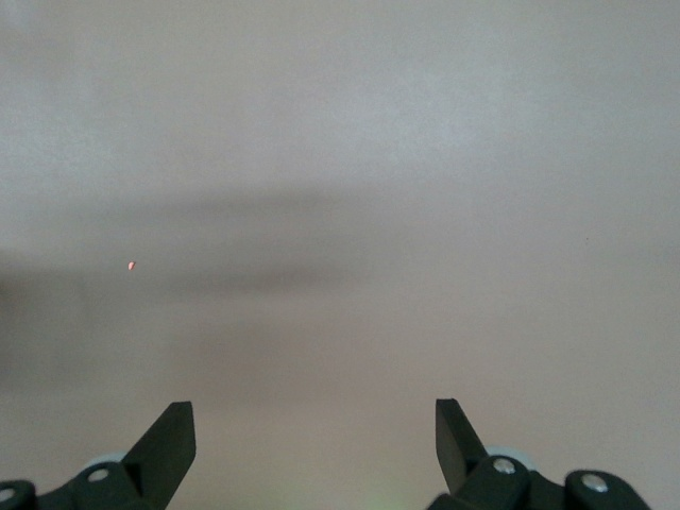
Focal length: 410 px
What's the camera's distance to the surface at (47, 266) (cm)? Reply in plain English.
I'd say 60.2 cm.
Are the camera and the surface at (385, 273) separated by more than 50 cm? (yes/no)
yes
What's the distance to the surface at (299, 235) from the camera position (cm)? Reply in plain English.
58.1 cm, roughly.
What's the distance from my viewpoint to the surface at (350, 342) (cm)? Reply in plain English.
Approximately 61.7 cm.
How far away from the viewer does the surface at (589, 285) sit (cm)? Reply in plain English.
I'd say 58.5 cm.
